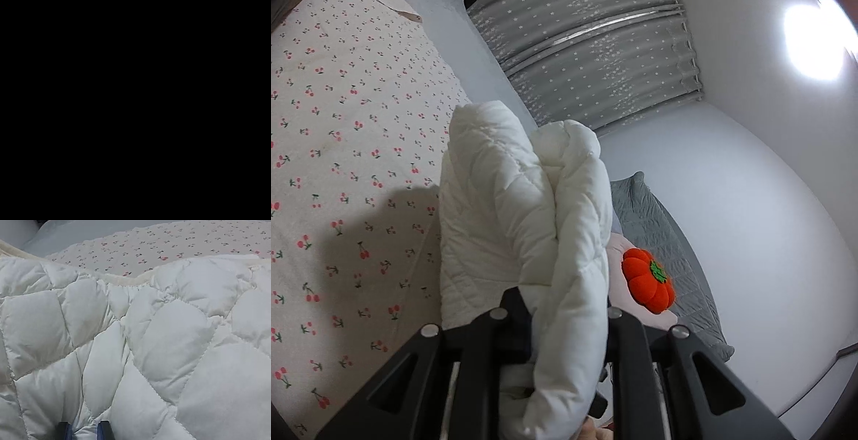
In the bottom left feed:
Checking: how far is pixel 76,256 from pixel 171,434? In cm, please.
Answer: Approx. 44.6 cm.
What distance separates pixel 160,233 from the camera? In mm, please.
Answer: Approx. 407 mm.
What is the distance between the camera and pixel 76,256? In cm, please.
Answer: Approx. 44.9 cm.
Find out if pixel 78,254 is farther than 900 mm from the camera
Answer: No.
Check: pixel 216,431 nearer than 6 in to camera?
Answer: Yes.
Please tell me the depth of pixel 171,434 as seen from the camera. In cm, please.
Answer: Approx. 8.1 cm.
